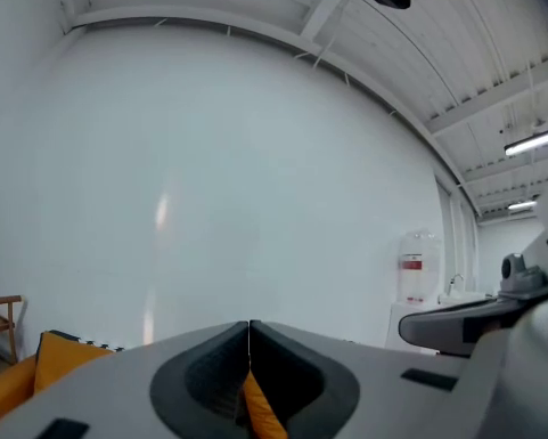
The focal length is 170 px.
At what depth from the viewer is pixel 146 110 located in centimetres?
64.6

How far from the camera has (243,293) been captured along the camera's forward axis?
2.131ft

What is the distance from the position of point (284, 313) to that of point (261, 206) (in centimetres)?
48.8

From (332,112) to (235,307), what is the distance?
4.702 ft

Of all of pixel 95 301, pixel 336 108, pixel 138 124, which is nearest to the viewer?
pixel 95 301

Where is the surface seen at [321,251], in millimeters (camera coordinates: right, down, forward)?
(244, 157, 859)

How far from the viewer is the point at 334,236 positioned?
0.92 metres

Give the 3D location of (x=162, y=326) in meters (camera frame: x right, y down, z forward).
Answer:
(-0.411, 0.402, 0.485)

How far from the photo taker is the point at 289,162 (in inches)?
35.74

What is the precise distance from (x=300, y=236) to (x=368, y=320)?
0.71 meters

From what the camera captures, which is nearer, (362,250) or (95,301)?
(95,301)

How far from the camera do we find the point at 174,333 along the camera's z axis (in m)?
0.50

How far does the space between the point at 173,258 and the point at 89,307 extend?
1.342 ft

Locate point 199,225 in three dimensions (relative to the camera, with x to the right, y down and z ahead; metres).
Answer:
(-0.293, 0.019, 0.642)

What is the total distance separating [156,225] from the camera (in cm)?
56.8

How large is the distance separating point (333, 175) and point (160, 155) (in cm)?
92.3

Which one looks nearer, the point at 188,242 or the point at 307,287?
the point at 188,242

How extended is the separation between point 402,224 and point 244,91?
1.48 meters

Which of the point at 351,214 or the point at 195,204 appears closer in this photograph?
the point at 195,204

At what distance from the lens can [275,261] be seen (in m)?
0.74

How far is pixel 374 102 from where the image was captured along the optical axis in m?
1.66

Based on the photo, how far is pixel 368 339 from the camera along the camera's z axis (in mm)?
881

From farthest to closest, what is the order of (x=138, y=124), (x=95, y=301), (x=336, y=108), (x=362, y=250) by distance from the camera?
1. (x=336, y=108)
2. (x=362, y=250)
3. (x=138, y=124)
4. (x=95, y=301)
